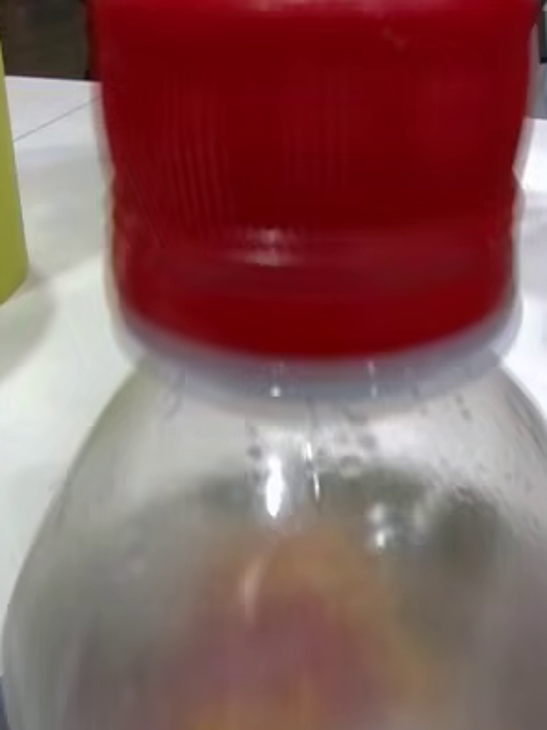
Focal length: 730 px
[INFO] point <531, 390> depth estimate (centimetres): 35.2
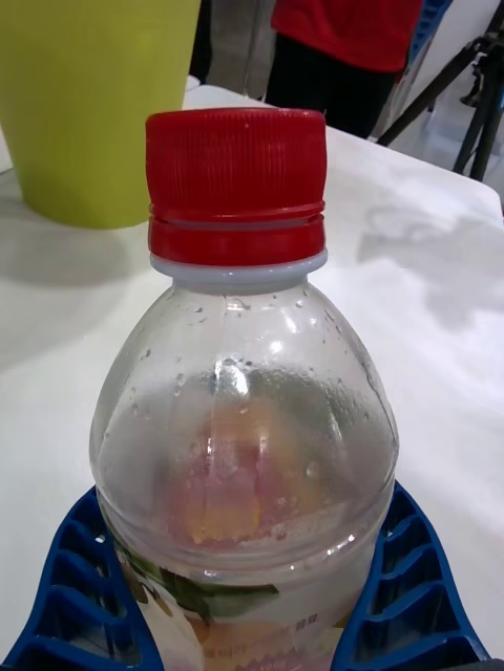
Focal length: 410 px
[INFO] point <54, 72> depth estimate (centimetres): 31.0
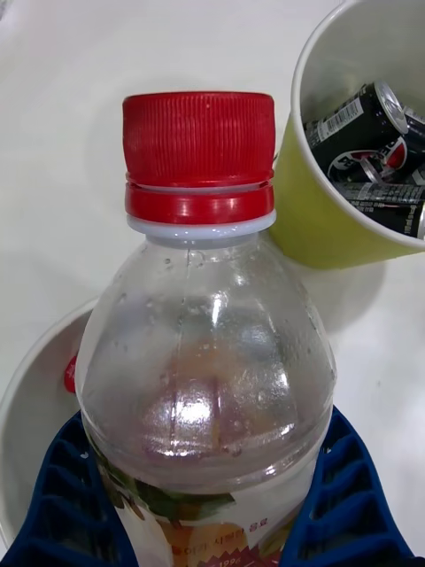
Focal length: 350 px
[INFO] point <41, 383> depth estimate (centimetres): 23.8
